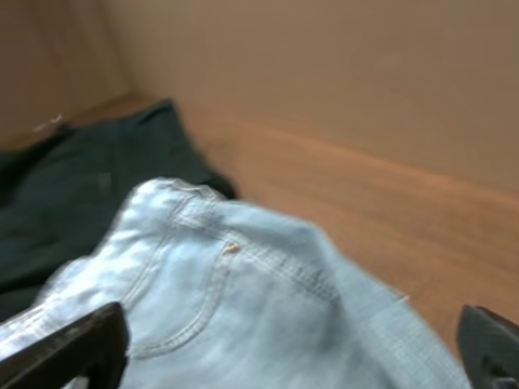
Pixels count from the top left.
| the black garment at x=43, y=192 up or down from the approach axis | Down |
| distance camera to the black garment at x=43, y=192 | 34.6 centimeters |
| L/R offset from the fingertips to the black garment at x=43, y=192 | Left 25.8 centimeters |
